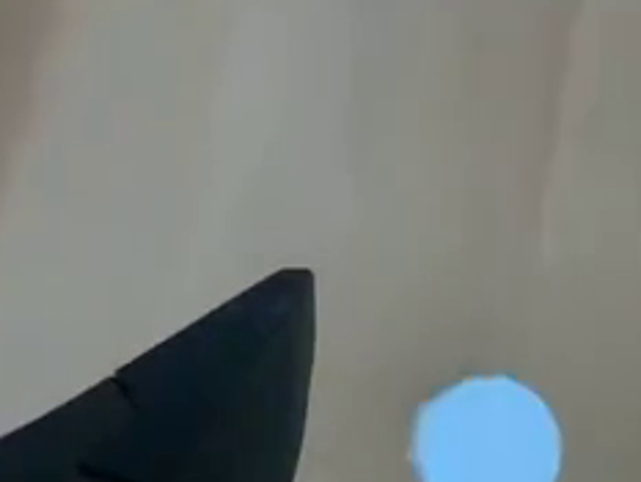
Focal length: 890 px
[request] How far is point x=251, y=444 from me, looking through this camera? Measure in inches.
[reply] Looking through the camera, point x=251, y=444 is about 3.3 in away.
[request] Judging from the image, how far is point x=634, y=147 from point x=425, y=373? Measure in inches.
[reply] The distance from point x=634, y=147 to point x=425, y=373 is 3.2 in.
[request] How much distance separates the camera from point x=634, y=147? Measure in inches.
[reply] In camera coordinates, point x=634, y=147 has a depth of 8.9 in.
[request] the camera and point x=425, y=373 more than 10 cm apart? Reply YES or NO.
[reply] YES
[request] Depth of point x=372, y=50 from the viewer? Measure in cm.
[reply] Looking through the camera, point x=372, y=50 is about 23.8 cm away.
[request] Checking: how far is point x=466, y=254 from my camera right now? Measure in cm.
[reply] Relative to the camera, point x=466, y=254 sits at a depth of 22.9 cm.
